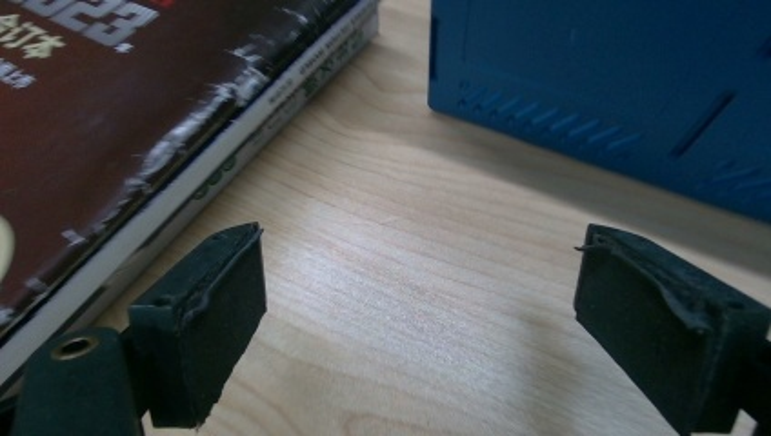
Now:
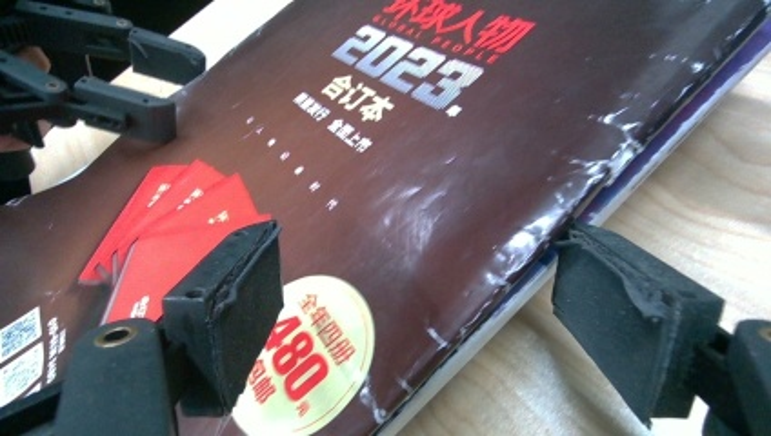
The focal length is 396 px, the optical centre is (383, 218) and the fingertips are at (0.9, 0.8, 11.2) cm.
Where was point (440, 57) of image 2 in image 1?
[119, 0]
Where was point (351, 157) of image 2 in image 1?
[7, 93]
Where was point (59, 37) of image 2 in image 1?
out of view
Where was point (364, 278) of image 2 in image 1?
[8, 203]
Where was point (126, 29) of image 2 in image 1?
out of view
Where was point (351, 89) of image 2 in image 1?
[16, 28]
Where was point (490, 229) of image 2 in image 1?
[136, 142]
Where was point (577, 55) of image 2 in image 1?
[231, 4]
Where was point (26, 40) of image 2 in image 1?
out of view
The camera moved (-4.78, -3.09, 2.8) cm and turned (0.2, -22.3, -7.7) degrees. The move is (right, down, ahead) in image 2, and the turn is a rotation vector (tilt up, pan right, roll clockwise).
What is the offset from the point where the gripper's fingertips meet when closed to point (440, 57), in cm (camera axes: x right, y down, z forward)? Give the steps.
Same point in image 1: (119, 0)
Lens distortion: small
Without the rotation = (119, 0) rotated by (-0.2, 22.3, 7.7) degrees = (328, 13)
Disparity in x = 328 − 440 = -112 px
Pixels from centre = 328 − 383 = -55 px
Depth = (focal length × move right − pixels from centre × move ahead) ÷ disparity = (396 × (-4.78) − (-55) × 2.8) ÷ (-112) = (-1892.88 − (-154)) ÷ (-112) = -1738.88 ÷ (-112) = 15.5 cm
Right of the camera = (x − centre x) × depth ÷ focal length = (440 − 383) × 15.5 ÷ 396 = 2.2 cm
Down from the camera = (y − centre y) × depth ÷ focal length = (57 − 218) × 15.5 ÷ 396 = -6.3 cm
From the fingertips = (right, down, depth) − fingertips = (2.2, -6.3, 15.5) − (0.9, 0.8, 11.2) = (1.3, -7.1, 4.3) cm
If I closed now, would that point be between the fingertips? no
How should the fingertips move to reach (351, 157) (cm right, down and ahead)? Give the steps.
Same point in image 1: (7, 93)
Lens distortion: small
Without the rotation = (7, 93) rotated by (-0.2, 22.3, 7.7) degrees = (243, 92)
Disparity in x = 243 − 351 = -108 px
Pixels from centre = 243 − 383 = -140 px
Depth = (focal length × move right − pixels from centre × move ahead) ÷ disparity = (396 × (-4.78) − (-140) × 2.8) ÷ (-108) = (-1892.88 − (-392)) ÷ (-108) = -1500.88 ÷ (-108) = 13.9 cm
Right of the camera = (x − centre x) × depth ÷ focal length = (351 − 383) × 13.9 ÷ 396 = -1.1 cm
Down from the camera = (y − centre y) × depth ÷ focal length = (157 − 218) × 13.9 ÷ 396 = -2.1 cm
From the fingertips = (right, down, depth) − fingertips = (-1.1, -2.1, 13.9) − (0.9, 0.8, 11.2) = (-2.0, -2.9, 2.7) cm
If I closed now, would that point be between the fingertips? no
